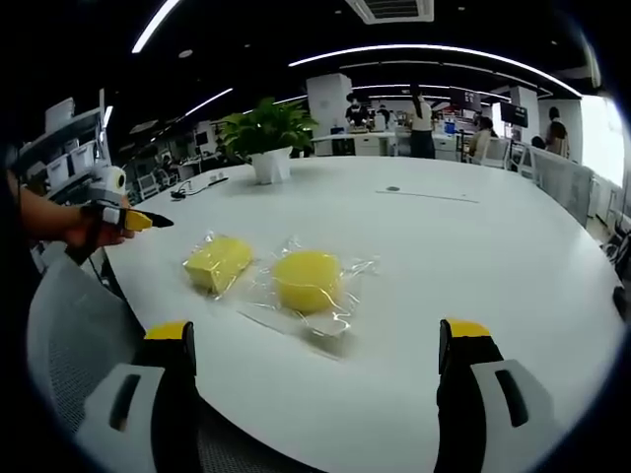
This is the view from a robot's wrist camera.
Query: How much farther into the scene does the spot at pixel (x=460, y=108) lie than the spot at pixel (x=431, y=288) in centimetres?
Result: approximately 187.3 cm
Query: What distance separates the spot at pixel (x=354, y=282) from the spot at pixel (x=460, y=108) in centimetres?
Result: approximately 334.4 cm
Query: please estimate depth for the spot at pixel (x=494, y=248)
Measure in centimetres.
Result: approximately 26.0 cm
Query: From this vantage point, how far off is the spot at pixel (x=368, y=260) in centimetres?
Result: approximately 29.5 cm
